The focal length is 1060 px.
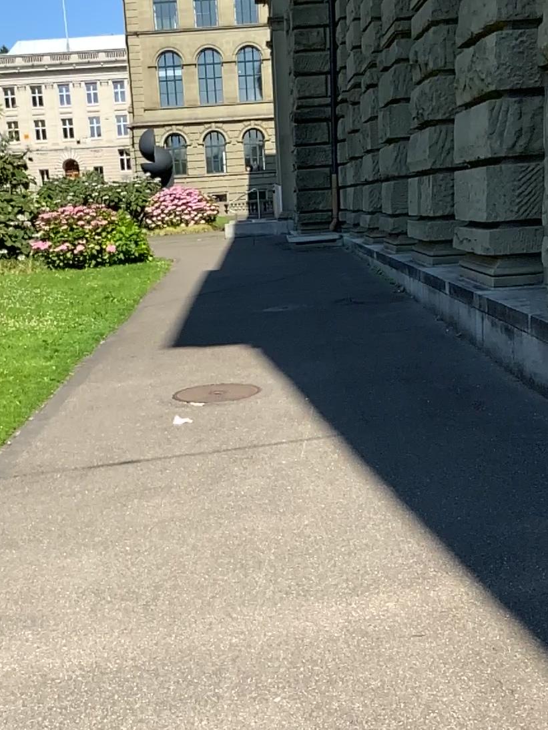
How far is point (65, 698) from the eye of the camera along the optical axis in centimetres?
321

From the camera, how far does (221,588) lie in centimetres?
403

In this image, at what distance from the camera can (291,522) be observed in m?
4.68

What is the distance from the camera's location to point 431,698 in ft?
10.0

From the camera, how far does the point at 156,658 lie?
3.46m

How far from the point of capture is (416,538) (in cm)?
444
